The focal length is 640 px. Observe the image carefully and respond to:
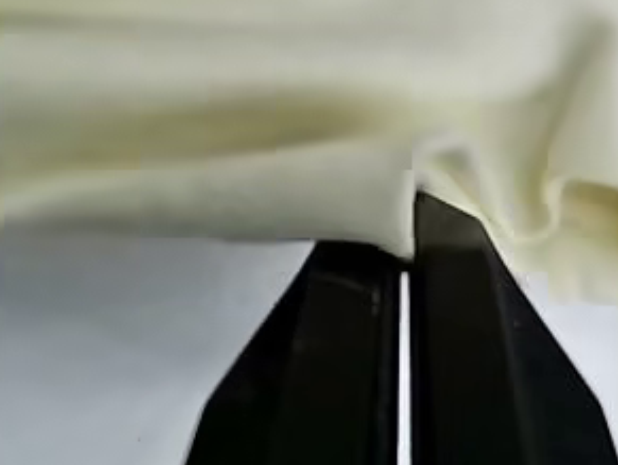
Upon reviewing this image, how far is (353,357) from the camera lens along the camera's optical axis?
0.214 ft

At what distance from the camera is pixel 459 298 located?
6.8 centimetres

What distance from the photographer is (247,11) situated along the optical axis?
0.367 ft

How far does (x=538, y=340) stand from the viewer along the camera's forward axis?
0.065m

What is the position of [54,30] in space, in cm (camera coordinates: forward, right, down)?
(11.1, -4.1, -3.3)

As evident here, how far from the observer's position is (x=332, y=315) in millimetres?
69

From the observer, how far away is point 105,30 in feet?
0.363

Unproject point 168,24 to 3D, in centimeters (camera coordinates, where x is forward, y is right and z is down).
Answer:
(11.1, -2.3, -3.5)

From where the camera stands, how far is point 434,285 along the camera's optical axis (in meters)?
0.070

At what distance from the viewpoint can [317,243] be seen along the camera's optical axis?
0.084 meters

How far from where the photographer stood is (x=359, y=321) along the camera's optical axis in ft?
0.226
